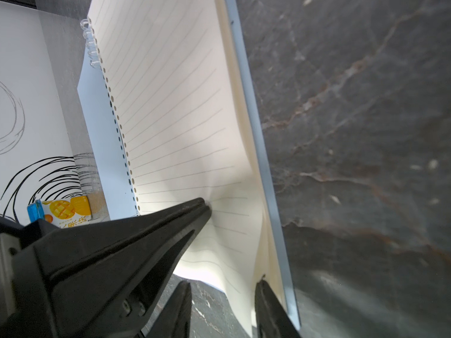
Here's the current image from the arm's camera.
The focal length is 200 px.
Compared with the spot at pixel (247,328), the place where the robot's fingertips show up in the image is higher.
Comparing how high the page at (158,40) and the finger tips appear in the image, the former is higher.
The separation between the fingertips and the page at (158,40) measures 142 mm.
